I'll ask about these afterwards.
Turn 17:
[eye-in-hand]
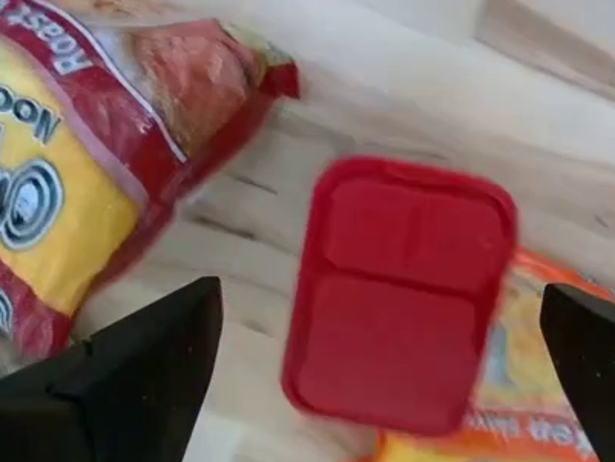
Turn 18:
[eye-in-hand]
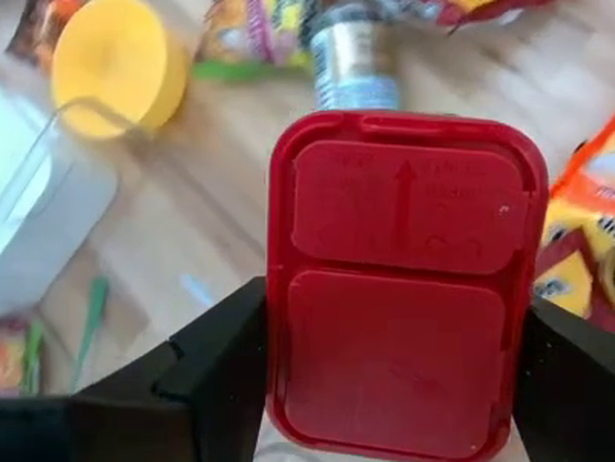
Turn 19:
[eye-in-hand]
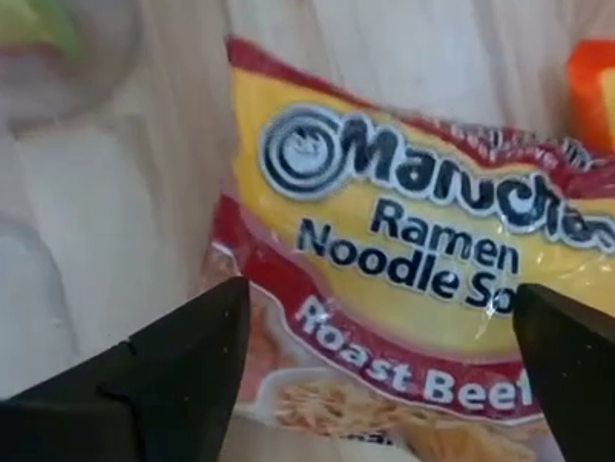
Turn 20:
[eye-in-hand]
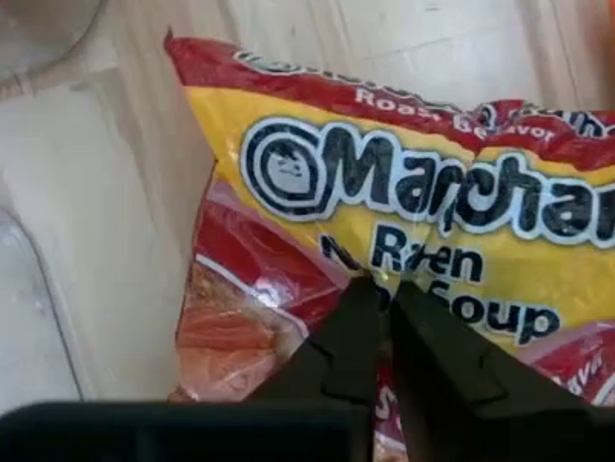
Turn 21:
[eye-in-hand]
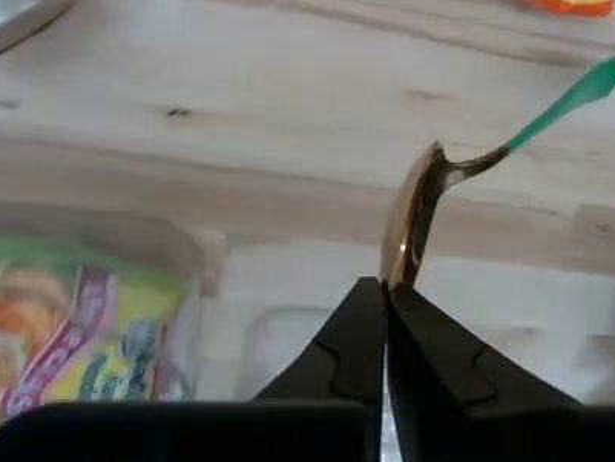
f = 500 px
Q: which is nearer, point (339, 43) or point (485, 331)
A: point (339, 43)
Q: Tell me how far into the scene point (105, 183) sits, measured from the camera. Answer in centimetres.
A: 25.1 centimeters
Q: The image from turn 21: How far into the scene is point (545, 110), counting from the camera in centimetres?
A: 24.6 centimeters
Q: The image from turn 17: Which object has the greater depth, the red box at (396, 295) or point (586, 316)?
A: the red box at (396, 295)
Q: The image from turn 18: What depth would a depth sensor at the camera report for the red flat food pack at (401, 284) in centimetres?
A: 8.7 centimeters
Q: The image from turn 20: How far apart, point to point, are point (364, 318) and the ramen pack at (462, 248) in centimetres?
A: 2.7 centimeters
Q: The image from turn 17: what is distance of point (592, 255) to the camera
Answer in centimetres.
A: 18.5 centimeters
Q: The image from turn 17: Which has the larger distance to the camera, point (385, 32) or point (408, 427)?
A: point (385, 32)
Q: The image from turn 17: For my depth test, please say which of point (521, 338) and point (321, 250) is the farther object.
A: point (521, 338)
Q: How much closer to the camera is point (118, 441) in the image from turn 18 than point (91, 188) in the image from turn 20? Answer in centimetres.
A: 10.4 centimeters
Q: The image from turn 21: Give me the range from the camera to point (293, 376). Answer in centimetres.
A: 6.5 centimeters
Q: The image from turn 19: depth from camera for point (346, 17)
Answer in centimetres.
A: 15.5 centimeters
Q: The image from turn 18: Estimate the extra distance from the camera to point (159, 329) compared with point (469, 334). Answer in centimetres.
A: 36.1 centimeters
